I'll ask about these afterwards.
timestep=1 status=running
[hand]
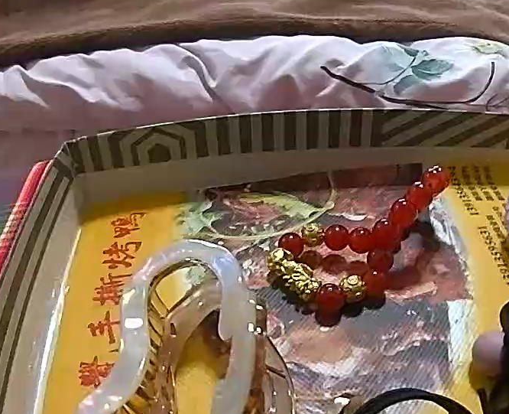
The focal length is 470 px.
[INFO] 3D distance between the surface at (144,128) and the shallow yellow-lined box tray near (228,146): 4.1 centimetres
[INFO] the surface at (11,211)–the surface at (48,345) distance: 10.5 centimetres
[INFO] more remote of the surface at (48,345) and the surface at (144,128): the surface at (144,128)
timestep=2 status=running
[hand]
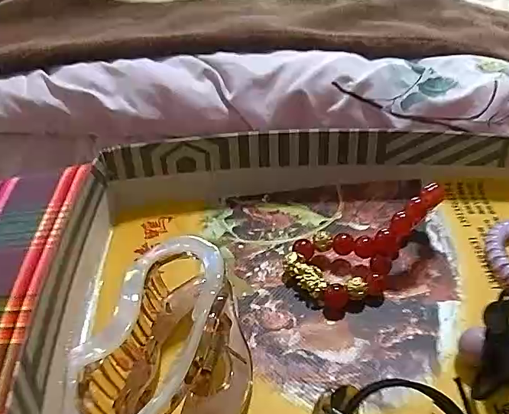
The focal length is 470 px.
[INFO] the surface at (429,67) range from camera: 53.4 centimetres
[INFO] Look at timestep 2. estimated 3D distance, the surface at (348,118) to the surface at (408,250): 31.8 centimetres
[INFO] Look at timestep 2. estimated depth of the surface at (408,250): 20.9 centimetres
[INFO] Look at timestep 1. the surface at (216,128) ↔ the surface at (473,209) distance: 12.4 centimetres
